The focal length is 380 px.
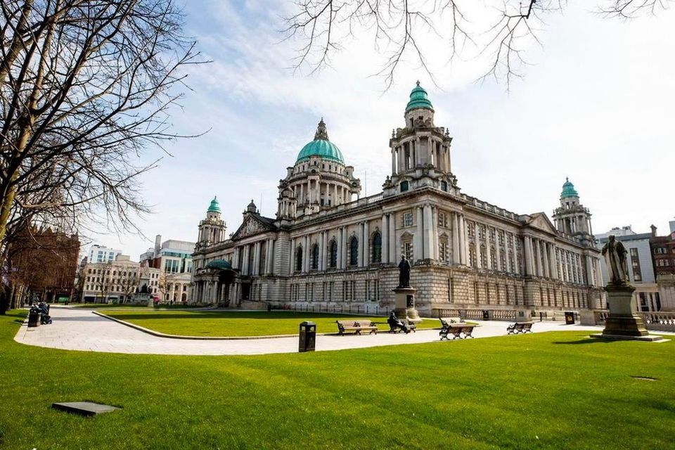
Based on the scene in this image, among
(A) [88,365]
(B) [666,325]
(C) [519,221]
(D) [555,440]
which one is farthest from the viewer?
(C) [519,221]

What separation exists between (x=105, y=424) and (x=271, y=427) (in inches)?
92.7

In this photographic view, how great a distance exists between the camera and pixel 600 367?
9914 mm

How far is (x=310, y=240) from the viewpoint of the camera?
6184cm

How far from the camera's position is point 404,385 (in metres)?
7.71

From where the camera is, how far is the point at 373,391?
7.21 meters

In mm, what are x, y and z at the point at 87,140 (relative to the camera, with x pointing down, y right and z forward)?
(-1220, -3601, 5527)

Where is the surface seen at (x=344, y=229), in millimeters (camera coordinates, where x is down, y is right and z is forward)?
(662, 1069, 55562)

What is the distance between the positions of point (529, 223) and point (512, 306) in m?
13.7

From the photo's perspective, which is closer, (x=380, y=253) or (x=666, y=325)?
(x=666, y=325)

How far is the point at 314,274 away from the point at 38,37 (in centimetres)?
5442

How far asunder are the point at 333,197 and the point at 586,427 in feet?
241

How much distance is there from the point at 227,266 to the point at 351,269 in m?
28.1

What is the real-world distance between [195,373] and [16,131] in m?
6.28

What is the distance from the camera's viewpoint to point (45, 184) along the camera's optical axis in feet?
22.6

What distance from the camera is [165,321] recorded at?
2755 centimetres

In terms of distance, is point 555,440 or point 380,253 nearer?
point 555,440

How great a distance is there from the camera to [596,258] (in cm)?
7606

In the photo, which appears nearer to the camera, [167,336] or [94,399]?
[94,399]

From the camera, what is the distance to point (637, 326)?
17.4 m

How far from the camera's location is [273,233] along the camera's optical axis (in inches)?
2608

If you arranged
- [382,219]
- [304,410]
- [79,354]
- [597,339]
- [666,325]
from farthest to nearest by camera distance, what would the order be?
1. [382,219]
2. [666,325]
3. [597,339]
4. [79,354]
5. [304,410]

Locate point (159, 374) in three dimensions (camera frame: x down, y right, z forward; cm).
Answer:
(335, -398, 859)
